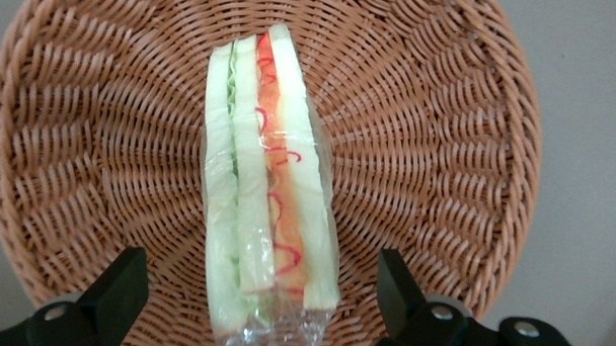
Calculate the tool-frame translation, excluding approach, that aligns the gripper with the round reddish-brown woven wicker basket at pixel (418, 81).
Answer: right 3.5 inches, up 2.7 inches
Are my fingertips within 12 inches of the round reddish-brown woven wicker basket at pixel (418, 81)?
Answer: yes
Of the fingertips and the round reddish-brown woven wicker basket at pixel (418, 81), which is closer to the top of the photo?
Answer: the round reddish-brown woven wicker basket at pixel (418, 81)
